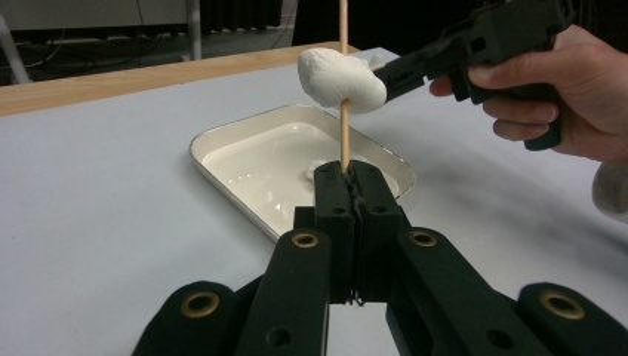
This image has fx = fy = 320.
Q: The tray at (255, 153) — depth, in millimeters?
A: 292 millimeters.
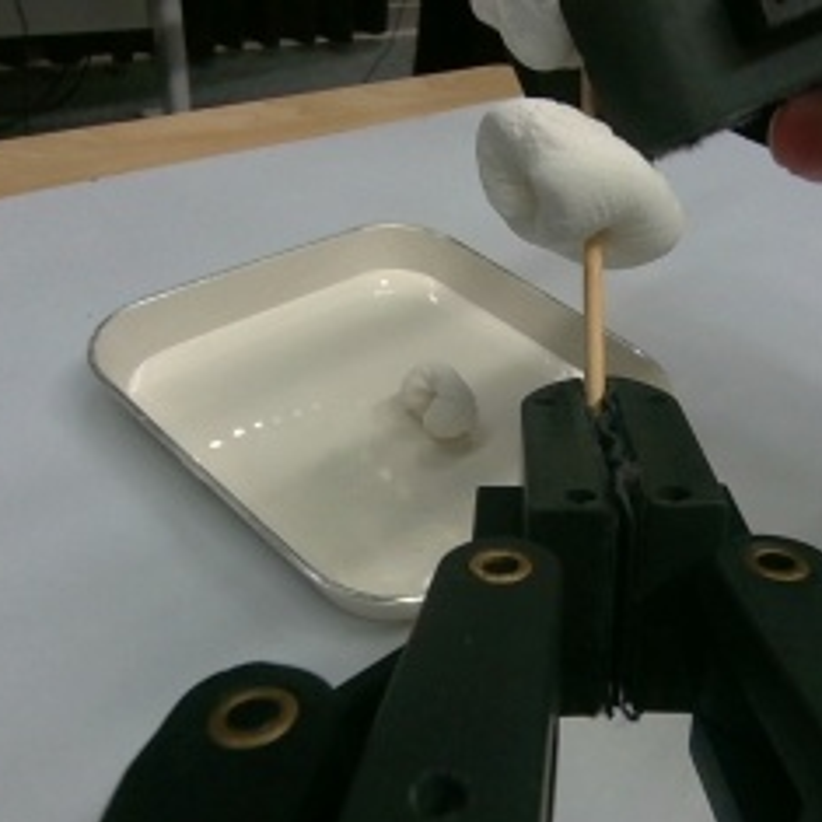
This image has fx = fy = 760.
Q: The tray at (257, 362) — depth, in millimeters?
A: 266 millimeters.
